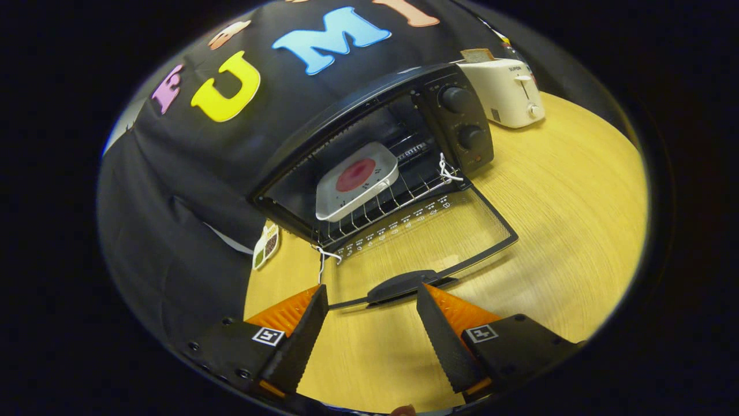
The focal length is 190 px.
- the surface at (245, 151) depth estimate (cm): 58.3
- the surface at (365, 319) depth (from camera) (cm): 21.7
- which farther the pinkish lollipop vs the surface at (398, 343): No pinkish lollipop visible
